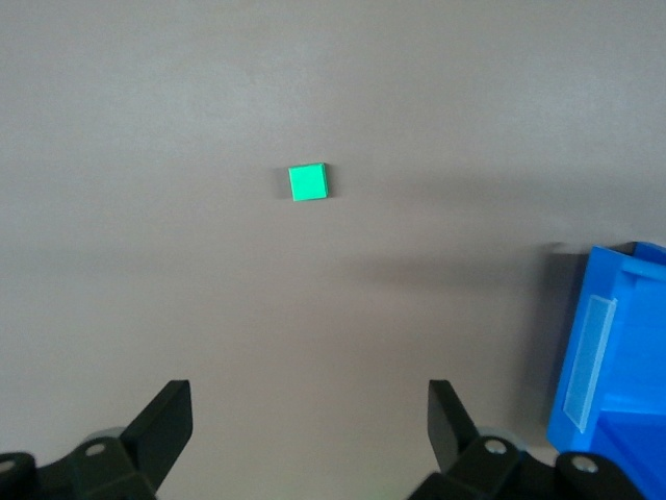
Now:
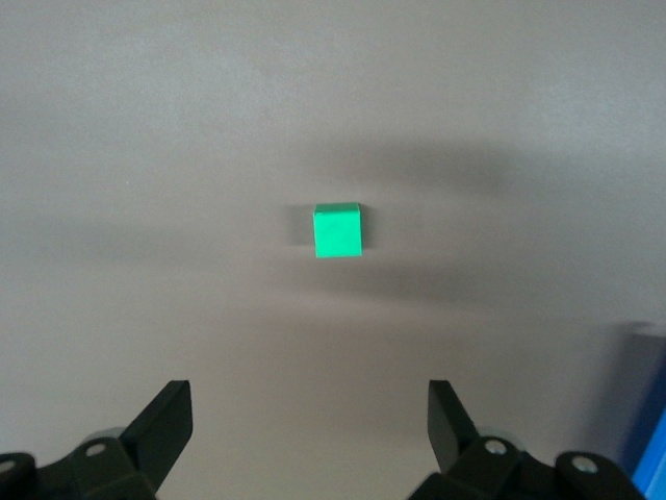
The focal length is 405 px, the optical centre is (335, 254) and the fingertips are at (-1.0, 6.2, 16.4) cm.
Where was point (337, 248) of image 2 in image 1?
[308, 192]
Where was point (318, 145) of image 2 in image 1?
[292, 121]
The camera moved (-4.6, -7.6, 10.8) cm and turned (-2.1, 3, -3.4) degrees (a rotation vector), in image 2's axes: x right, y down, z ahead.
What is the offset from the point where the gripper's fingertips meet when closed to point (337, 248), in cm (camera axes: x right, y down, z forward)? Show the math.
In image 1: (308, 192)
Lens distortion: small
Without the rotation = (308, 192) rotated by (2.1, -3, 3.4) degrees = (291, 174)
Disparity in y = 174 - 248 = -74 px
Pixels from centre = 174 - 254 = -80 px
Depth = (focal length × move down - pixels from centre × move ahead) / disparity = (405 × (-7.6) - (-80) × 10.8) / (-74) = (-3078 - (-864)) / (-74) = -2214 / (-74) = 29.9 cm
Right of the camera = (x - centre x) × depth / focal length = (337 - 335) × 29.9 / 405 = 0.1 cm
Down from the camera = (y - centre y) × depth / focal length = (248 - 254) × 29.9 / 405 = -0.4 cm
From the fingertips = (right, down, depth) - fingertips = (0.1, -0.4, 29.9) - (-1.0, 6.2, 16.4) = (1.1, -6.6, 13.5) cm
Would the fingertips close on that exact spot? no
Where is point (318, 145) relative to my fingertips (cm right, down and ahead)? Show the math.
In image 1: (292, 121)
Lens distortion: small
Without the rotation = (292, 121) rotated by (2.1, -3, 3.4) degrees = (278, 100)
Disparity in y = 100 - 145 = -45 px
Pixels from centre = 100 - 254 = -154 px
Depth = (focal length × move down - pixels from centre × move ahead) / disparity = (405 × (-7.6) - (-154) × 10.8) / (-45) = (-3078 - (-1663.2)) / (-45) = -1414.8 / (-45) = 31.4 cm
Right of the camera = (x - centre x) × depth / focal length = (318 - 335) × 31.4 / 405 = -1.3 cm
Down from the camera = (y - centre y) × depth / focal length = (145 - 254) × 31.4 / 405 = -8.5 cm
From the fingertips = (right, down, depth) - fingertips = (-1.3, -8.5, 31.4) - (-1.0, 6.2, 16.4) = (-0.3, -14.7, 15.0) cm
Would the fingertips close on that exact spot? no
